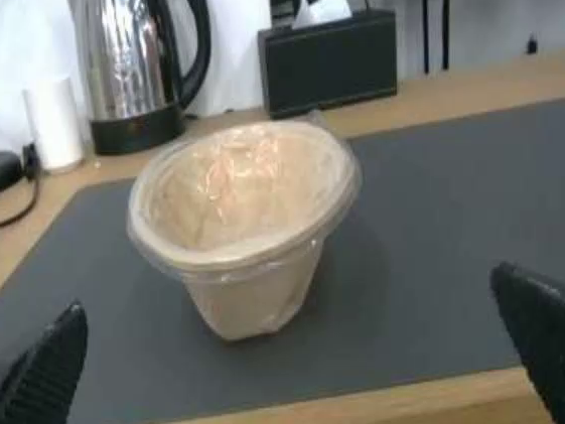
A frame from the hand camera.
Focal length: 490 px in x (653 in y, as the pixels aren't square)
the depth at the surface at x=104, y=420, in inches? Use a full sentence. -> The z-distance from the camera to the surface at x=104, y=420 is 10.1 in.
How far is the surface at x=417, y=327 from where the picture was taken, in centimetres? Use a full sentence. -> Looking through the camera, the surface at x=417, y=327 is about 29.0 cm away.
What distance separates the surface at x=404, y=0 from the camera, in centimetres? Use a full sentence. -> Looking through the camera, the surface at x=404, y=0 is about 272.6 cm away.
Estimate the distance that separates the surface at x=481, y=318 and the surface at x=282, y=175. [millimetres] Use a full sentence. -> Going straight from the surface at x=481, y=318 to the surface at x=282, y=175 covers 166 mm.
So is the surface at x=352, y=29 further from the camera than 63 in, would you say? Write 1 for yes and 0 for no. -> 0
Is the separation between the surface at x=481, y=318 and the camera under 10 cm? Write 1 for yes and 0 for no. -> 0
